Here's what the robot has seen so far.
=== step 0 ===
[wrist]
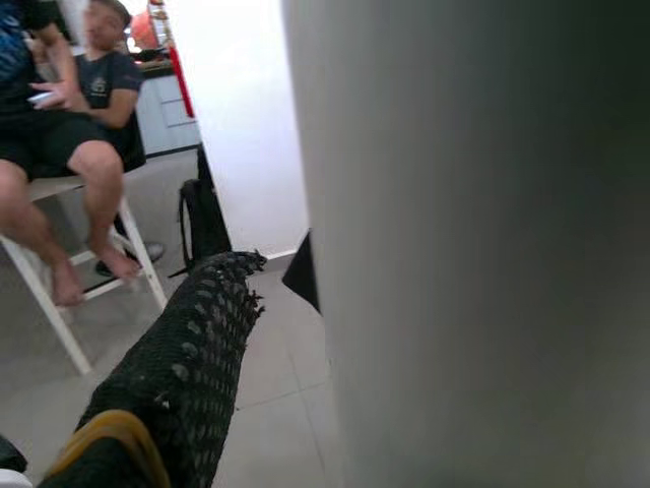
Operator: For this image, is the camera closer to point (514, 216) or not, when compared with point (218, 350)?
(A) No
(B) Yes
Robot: (B)
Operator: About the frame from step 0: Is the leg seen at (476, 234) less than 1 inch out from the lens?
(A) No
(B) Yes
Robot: (A)
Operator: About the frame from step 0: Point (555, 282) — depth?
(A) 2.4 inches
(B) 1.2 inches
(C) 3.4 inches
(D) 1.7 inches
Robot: (D)
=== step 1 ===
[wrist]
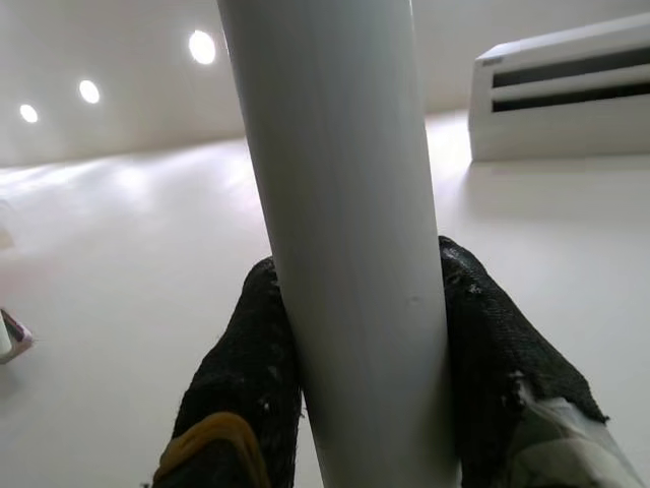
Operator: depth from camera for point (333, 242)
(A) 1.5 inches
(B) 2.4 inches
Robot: (B)
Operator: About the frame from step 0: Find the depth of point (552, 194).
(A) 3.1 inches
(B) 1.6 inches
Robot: (B)
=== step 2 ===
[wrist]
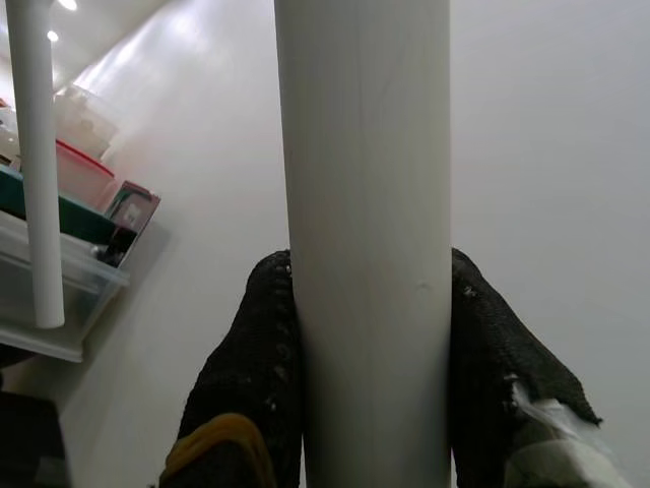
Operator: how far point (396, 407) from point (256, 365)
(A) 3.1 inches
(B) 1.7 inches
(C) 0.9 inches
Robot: (C)
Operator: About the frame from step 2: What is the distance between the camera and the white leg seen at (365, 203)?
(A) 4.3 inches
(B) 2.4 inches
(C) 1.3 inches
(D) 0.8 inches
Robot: (B)
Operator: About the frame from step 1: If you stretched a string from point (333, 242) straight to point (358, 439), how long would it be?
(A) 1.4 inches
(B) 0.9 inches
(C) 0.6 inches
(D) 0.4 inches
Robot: (A)
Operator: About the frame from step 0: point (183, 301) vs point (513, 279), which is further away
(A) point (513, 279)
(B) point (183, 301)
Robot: (B)
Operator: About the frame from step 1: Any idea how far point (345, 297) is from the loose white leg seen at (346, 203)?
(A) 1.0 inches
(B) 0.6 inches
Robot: (B)
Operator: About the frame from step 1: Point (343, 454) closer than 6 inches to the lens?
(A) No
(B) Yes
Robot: (B)
